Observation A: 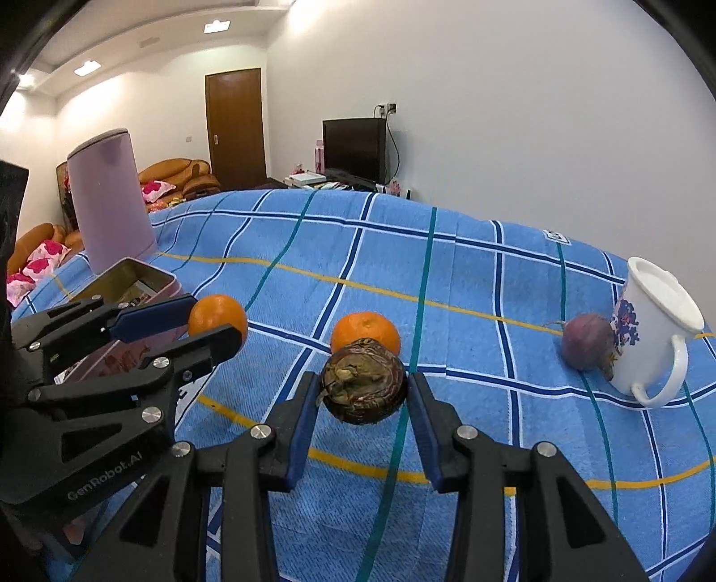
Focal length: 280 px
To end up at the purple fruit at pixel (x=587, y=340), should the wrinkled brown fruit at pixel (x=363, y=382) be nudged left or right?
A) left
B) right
B)
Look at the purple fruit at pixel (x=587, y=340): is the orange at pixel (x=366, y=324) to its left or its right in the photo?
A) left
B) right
A)
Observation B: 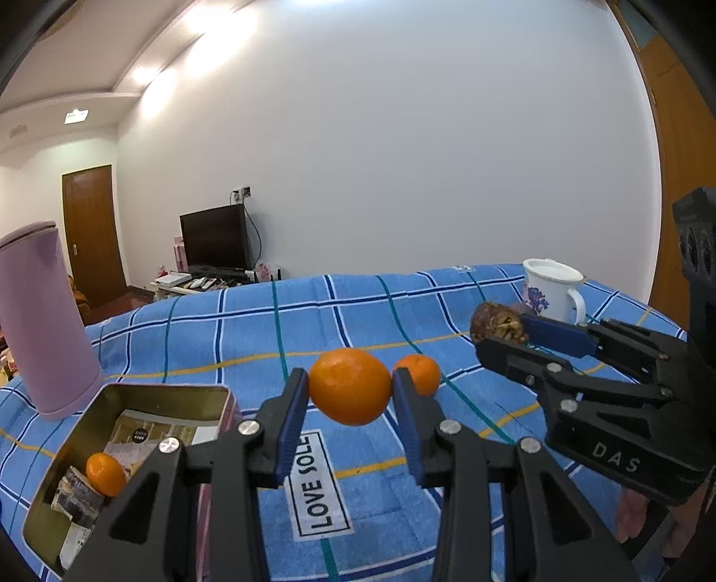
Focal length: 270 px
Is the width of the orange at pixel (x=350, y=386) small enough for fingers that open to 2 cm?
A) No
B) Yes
A)
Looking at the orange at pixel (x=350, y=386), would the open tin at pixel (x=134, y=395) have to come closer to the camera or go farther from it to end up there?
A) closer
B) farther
A)
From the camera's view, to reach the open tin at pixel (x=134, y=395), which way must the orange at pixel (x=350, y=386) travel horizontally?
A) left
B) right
A)
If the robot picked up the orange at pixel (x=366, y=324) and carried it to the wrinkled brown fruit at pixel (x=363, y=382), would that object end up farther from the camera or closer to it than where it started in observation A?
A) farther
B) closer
B)
